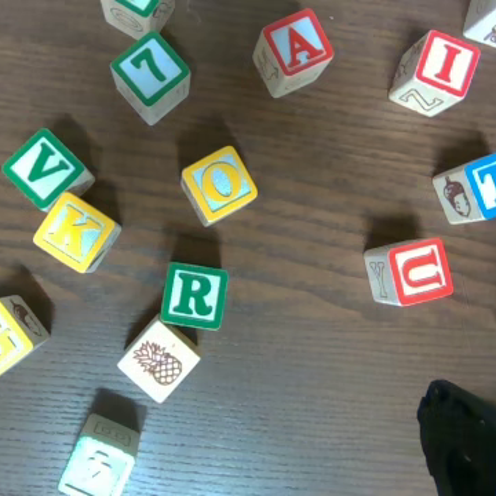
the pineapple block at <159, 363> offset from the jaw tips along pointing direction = 0.101 m
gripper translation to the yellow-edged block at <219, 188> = Right 0.010 m, up 0.001 m and forward 0.144 m
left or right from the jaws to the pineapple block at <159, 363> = Left
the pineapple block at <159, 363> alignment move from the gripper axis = Left 0.019 m and down 0.074 m
